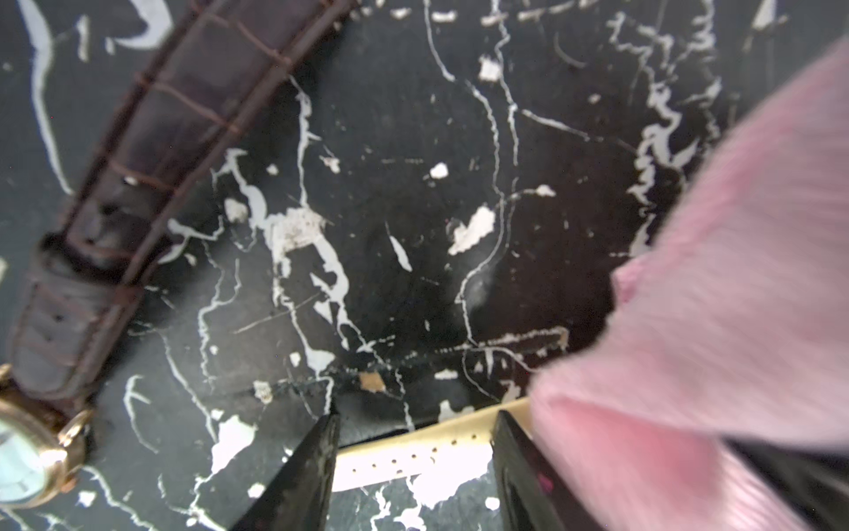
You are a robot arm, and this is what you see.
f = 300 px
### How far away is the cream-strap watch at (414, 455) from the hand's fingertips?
roughly 0.8 cm

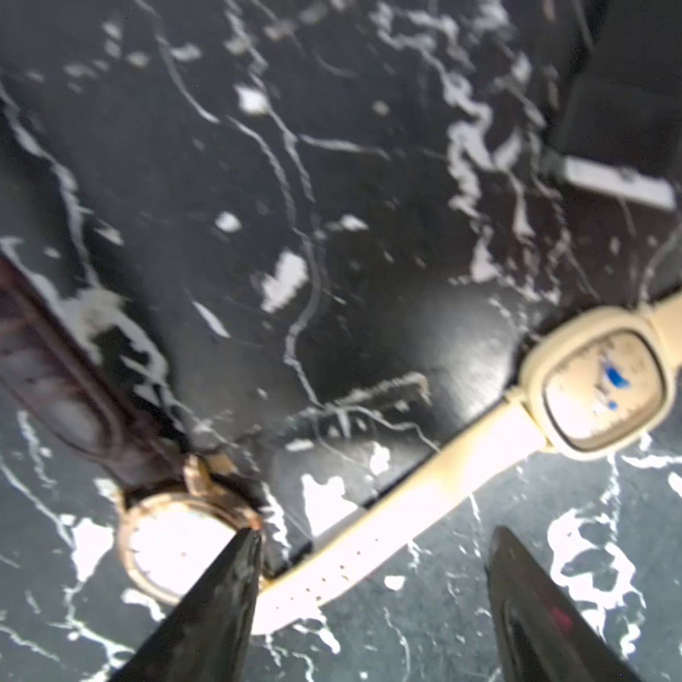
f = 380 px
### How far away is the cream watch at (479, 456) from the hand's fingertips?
roughly 3.4 cm

